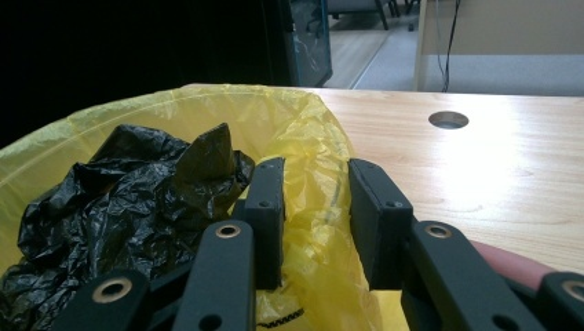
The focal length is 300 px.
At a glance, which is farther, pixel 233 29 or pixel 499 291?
pixel 233 29

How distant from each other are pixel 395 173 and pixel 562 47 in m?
1.464

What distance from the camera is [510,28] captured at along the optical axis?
4.206ft

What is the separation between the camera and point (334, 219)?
88mm

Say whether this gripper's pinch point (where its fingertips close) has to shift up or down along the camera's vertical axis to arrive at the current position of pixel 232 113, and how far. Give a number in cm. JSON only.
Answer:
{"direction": "up", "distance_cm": 4.1}

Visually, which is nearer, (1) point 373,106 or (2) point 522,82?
(1) point 373,106

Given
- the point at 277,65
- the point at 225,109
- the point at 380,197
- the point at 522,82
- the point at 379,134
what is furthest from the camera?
the point at 522,82

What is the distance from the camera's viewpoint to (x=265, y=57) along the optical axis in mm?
1456

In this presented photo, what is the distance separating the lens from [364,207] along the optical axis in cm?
8.5

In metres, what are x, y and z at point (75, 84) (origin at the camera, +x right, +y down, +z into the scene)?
(-0.757, -0.281, 1.040)

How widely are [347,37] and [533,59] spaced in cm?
154.2

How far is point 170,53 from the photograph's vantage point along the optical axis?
1362mm

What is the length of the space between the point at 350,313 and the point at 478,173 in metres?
0.303

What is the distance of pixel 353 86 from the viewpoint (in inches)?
80.30

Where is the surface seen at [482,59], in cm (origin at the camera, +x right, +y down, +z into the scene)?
(133.6, -73.4, 207.4)

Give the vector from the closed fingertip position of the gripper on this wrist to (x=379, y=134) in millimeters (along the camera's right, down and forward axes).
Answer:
(112, -49, 298)

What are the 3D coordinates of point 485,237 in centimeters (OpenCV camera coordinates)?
(16.9, 6.3, 25.8)

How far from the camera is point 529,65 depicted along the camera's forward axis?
1.890 m

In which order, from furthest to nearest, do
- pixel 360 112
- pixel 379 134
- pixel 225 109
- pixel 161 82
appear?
pixel 161 82, pixel 360 112, pixel 379 134, pixel 225 109

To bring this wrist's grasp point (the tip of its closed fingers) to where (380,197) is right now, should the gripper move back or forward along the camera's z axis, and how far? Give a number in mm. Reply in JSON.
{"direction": "back", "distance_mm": 33}

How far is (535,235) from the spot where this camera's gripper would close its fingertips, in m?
0.248

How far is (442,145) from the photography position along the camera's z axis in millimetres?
368

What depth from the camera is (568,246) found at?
240mm

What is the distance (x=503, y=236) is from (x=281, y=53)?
1.386 m

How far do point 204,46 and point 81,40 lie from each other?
1.687 feet

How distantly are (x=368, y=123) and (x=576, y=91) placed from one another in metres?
1.832

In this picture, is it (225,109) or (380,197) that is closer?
(380,197)
